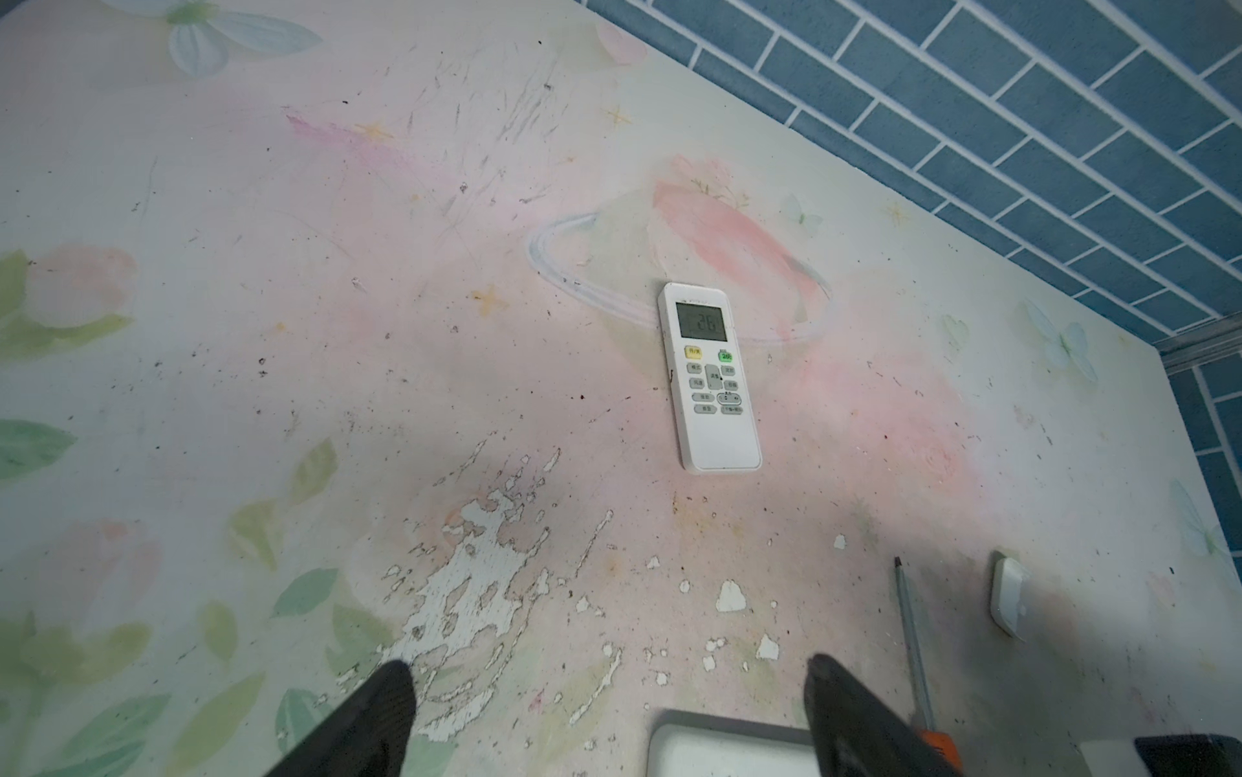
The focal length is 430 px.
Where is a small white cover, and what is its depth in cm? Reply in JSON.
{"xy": [1006, 599], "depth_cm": 34.4}
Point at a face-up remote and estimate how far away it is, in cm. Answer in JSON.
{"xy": [709, 376], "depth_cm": 29.7}
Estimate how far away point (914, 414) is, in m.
0.38
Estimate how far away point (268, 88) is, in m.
0.28
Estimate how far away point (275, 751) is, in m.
0.18
